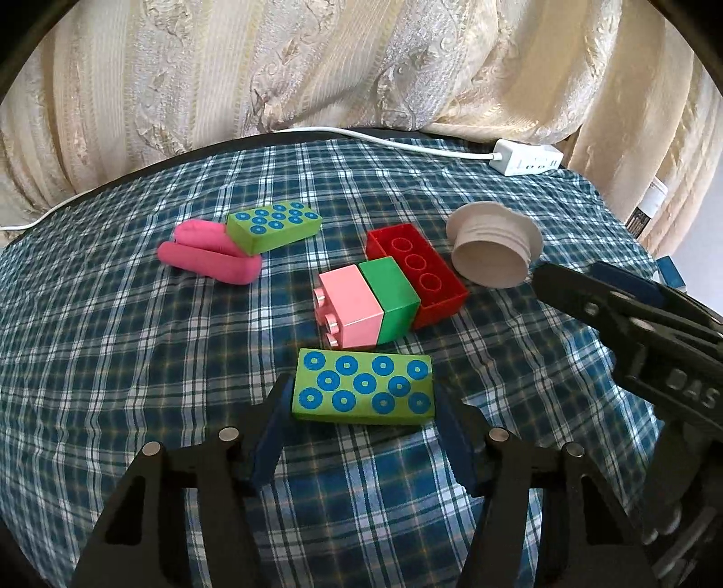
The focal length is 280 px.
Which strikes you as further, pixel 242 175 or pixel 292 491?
pixel 242 175

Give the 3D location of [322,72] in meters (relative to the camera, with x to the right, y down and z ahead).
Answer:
(-0.047, -0.274, 0.240)

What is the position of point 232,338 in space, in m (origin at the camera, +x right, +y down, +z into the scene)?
(-0.071, 0.018, 0.138)

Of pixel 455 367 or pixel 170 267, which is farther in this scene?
pixel 170 267

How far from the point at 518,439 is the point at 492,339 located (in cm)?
9.0

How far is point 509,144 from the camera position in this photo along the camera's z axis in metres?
0.277

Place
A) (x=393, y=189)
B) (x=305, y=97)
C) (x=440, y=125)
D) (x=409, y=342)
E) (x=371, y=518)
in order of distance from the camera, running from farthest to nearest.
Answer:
1. (x=440, y=125)
2. (x=305, y=97)
3. (x=393, y=189)
4. (x=409, y=342)
5. (x=371, y=518)

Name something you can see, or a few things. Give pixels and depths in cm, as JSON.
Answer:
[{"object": "upturned red brick", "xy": [417, 271], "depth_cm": 15.0}, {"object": "pink-and-green brick", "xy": [361, 303], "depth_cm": 12.2}, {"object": "white threaded cap", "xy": [495, 246], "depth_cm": 14.1}, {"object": "pink soft roll", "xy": [208, 258], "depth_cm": 14.8}, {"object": "plaid cloth", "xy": [135, 339], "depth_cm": 12.9}]

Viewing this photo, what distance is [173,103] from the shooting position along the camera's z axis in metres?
0.220

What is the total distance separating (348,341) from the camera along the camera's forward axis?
0.413ft

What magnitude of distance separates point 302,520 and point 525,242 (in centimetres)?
18.1

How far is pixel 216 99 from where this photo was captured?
9.47 inches

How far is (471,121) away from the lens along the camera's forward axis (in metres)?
0.307

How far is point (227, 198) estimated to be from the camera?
21.7 cm

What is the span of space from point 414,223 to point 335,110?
0.227 meters

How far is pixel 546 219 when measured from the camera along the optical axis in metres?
0.249

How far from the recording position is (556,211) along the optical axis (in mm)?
268

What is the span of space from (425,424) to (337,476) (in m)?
0.047
